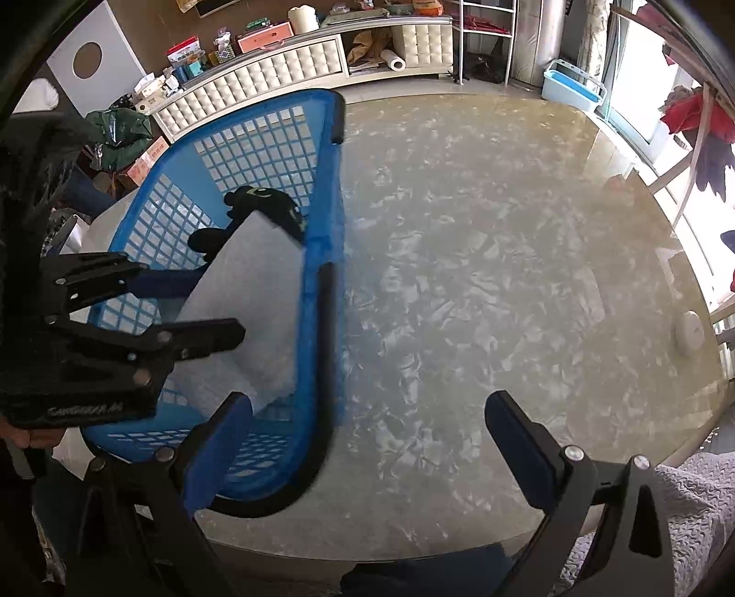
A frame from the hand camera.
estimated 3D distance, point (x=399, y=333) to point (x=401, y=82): 1600 millimetres
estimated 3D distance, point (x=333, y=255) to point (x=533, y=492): 110 millimetres
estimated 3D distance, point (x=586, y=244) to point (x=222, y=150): 383 millimetres
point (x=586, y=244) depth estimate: 234 millimetres
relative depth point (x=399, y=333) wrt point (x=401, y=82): -934 millimetres
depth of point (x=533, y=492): 62 millimetres
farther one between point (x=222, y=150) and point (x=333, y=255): point (x=222, y=150)
